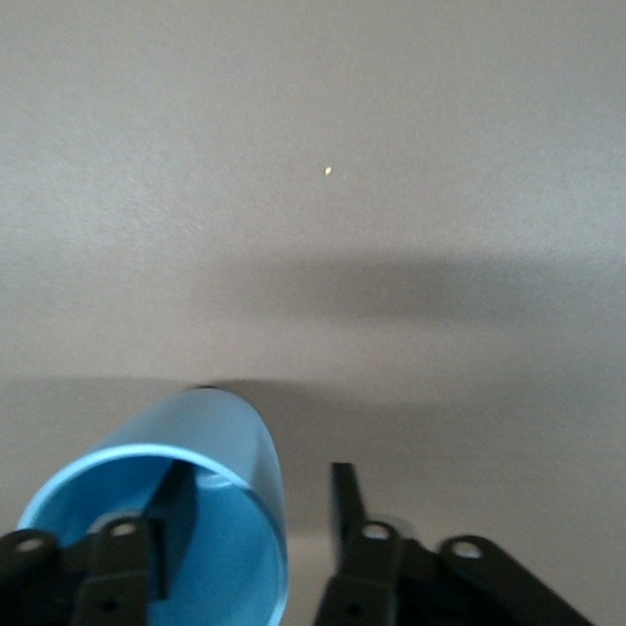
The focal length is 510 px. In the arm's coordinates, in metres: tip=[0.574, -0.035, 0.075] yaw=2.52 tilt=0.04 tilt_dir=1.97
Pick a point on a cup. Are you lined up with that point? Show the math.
Cup: pixel (214, 451)
Where the gripper would land: (264, 468)
Gap right in the picture ≈ -0.012 m
Gap up in the picture ≈ 0.026 m
Picture right, in the arm's axes = (cos(yaw), sin(yaw)) = (cos(2.52), sin(2.52)) = (-0.813, 0.582)
Picture up, in the arm's axes = (-sin(yaw), cos(yaw)) = (-0.582, -0.813)
Move = gap right · picture right + gap up · picture up = -0.012 · (-0.813, 0.582) + 0.026 · (-0.582, -0.813) = (-0.005, -0.028) m
Goal = tip + move = (0.574, -0.035) + (-0.005, -0.028) = (0.569, -0.063) m
Distance to move = √((-0.005)² + (-0.028)²) = 0.028 m
Lined up (within 0.02 m)? 0.028 ≥ 0.02, so no
